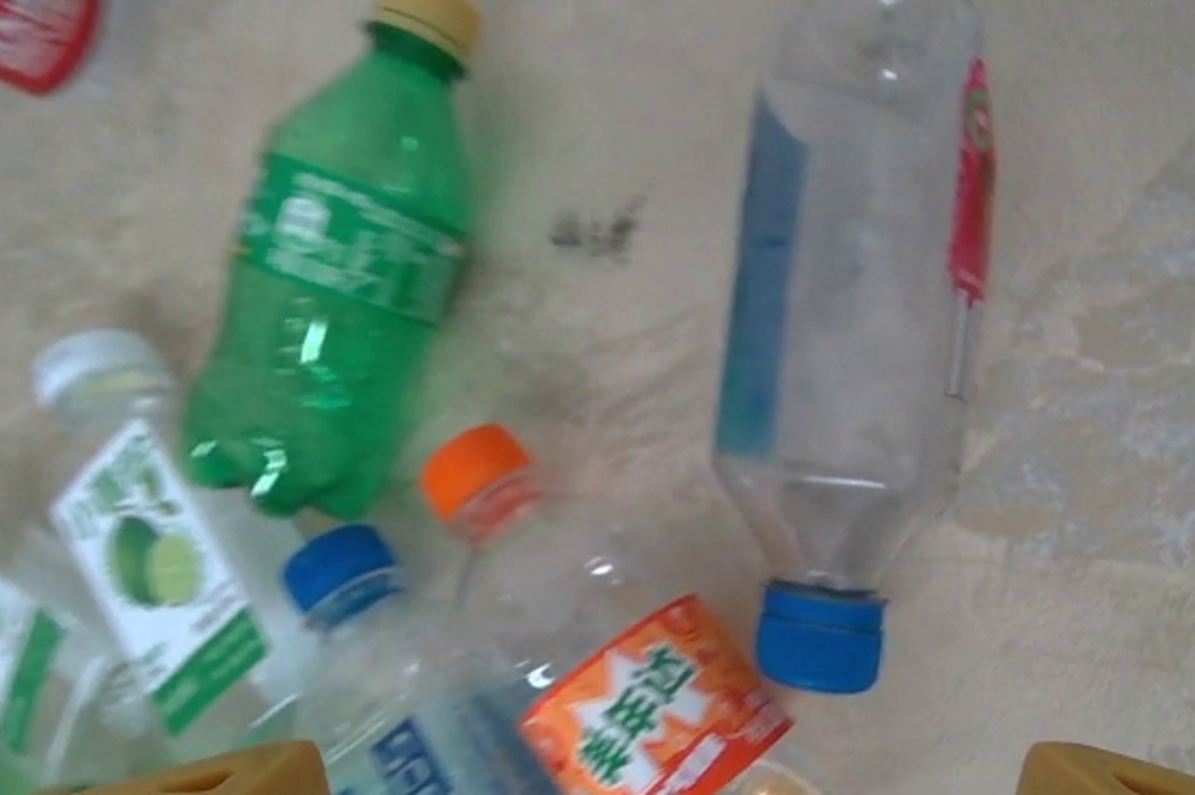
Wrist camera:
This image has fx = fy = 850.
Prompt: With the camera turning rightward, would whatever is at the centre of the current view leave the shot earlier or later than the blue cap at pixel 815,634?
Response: earlier

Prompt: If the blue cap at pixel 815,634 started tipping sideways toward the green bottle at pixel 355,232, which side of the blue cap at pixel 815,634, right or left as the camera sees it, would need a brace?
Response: left

